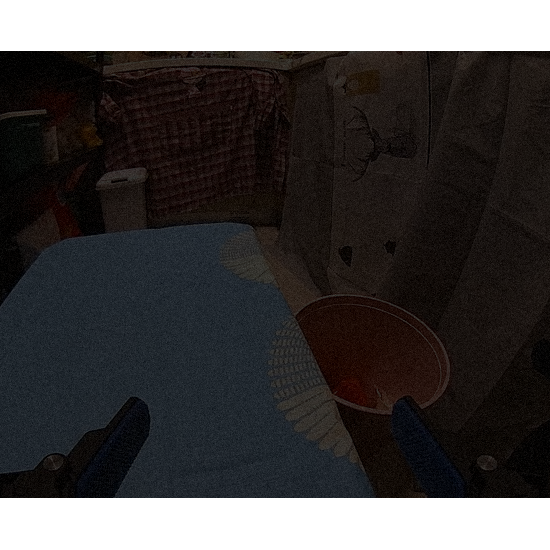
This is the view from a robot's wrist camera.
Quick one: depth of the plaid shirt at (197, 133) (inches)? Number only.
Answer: 46.5
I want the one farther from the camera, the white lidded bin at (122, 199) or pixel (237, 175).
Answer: pixel (237, 175)
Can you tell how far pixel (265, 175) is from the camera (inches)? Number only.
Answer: 53.9
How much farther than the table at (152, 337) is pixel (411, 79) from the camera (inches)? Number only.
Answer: 5.3
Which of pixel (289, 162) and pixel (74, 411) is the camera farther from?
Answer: pixel (289, 162)
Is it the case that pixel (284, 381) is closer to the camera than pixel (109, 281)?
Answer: Yes
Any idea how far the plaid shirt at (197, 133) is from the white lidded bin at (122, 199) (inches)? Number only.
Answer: 16.8
